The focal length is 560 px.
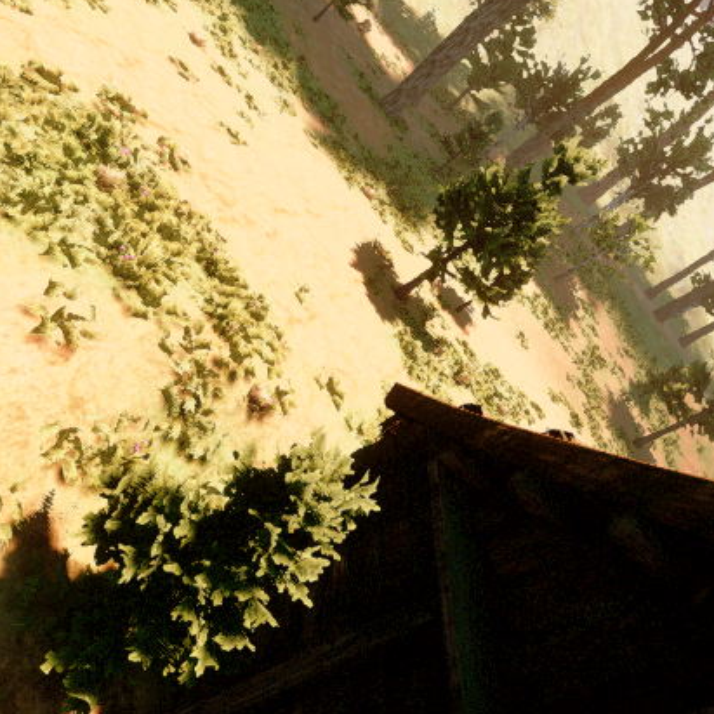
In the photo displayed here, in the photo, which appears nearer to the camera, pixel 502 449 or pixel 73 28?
pixel 502 449

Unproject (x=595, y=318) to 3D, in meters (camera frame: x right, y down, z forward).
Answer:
(13.84, -2.27, 31.41)

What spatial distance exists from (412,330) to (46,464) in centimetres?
1007

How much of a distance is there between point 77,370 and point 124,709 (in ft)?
11.3

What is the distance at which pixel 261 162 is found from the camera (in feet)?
40.8

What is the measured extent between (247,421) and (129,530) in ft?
12.0

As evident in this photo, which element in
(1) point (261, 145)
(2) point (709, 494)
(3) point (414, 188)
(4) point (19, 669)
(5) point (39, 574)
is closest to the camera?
(2) point (709, 494)

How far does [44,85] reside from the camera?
26.8 ft

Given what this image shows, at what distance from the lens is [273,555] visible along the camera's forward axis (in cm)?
420

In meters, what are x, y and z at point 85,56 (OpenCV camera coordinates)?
(-4.62, -5.17, 9.49)

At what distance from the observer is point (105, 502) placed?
6.58 meters

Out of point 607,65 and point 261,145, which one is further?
point 607,65

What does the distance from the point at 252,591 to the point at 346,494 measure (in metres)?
0.96

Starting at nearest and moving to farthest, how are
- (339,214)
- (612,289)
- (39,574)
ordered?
(39,574), (339,214), (612,289)

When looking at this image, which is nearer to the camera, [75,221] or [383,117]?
[75,221]

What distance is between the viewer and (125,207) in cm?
777

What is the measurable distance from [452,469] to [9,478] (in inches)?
166

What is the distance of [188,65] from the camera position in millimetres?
12270

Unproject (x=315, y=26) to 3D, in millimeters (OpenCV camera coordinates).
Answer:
(-1598, -12994, 21203)

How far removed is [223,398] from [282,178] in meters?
7.26

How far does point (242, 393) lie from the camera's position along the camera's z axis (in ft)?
26.8

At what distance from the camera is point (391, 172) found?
21844 millimetres

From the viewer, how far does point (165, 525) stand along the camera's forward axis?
4403 millimetres
